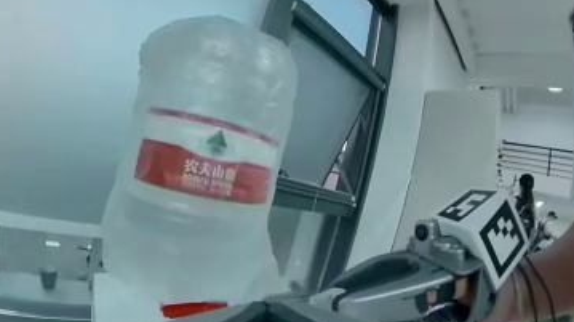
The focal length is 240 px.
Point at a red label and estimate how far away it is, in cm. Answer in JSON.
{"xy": [167, 165], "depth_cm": 28.9}
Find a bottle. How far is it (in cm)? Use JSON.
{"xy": [186, 220], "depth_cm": 29.7}
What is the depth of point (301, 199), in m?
1.15
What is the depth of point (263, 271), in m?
0.43
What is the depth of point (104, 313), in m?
0.32
